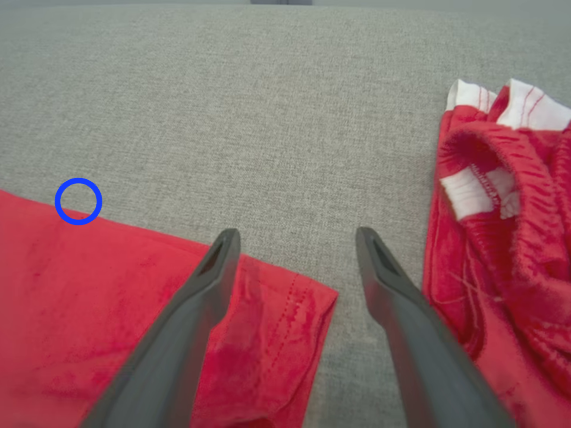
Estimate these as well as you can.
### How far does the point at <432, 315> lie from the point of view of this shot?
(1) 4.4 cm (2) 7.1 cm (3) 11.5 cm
2

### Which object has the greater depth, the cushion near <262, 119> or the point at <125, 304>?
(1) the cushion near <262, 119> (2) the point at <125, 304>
1

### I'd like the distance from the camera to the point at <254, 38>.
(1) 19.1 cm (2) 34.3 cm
1

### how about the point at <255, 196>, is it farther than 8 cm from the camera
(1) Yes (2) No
1

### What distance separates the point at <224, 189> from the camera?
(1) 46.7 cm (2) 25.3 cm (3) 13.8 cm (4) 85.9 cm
3

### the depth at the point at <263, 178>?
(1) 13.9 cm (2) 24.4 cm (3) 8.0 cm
1

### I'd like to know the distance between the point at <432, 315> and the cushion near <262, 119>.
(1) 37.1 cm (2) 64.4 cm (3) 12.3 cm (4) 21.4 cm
3

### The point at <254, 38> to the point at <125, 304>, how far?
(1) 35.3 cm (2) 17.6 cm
2

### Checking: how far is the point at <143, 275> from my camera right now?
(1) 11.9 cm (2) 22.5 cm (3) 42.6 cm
1

